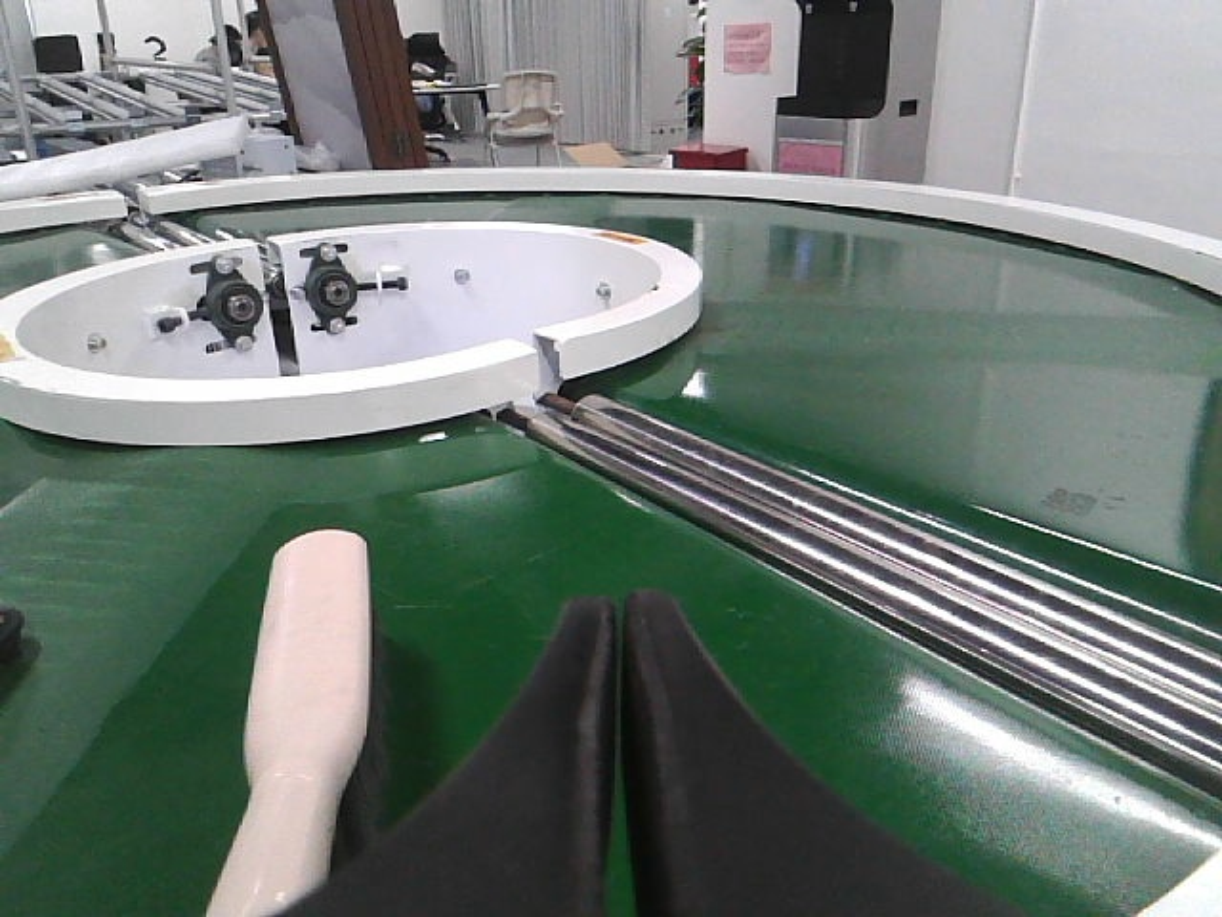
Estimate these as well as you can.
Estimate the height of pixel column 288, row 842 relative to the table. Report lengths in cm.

6.8

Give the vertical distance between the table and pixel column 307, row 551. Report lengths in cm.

5.8

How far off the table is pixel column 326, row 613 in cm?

5.7

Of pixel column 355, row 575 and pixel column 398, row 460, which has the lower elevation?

pixel column 398, row 460

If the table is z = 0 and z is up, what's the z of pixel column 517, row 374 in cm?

2.6

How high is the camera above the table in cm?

24.9

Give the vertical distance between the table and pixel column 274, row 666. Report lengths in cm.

5.6

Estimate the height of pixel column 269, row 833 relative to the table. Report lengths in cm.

6.8

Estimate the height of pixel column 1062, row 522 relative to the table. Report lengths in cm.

0.0

